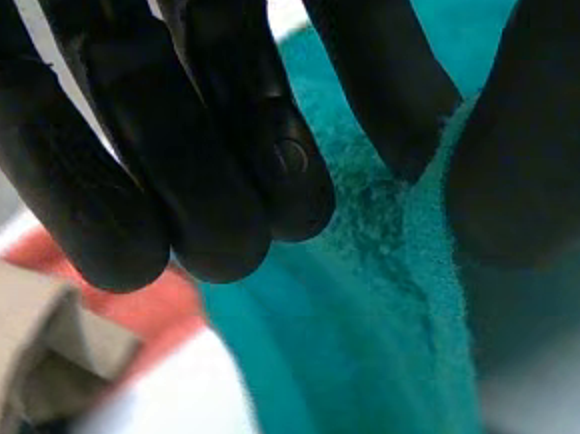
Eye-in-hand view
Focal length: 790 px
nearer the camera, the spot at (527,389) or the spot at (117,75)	The spot at (117,75).
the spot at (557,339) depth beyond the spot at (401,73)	6.7 centimeters.
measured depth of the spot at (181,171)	12.1 centimeters.
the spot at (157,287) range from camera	34.2 centimeters.
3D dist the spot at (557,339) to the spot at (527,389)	1.7 centimeters.
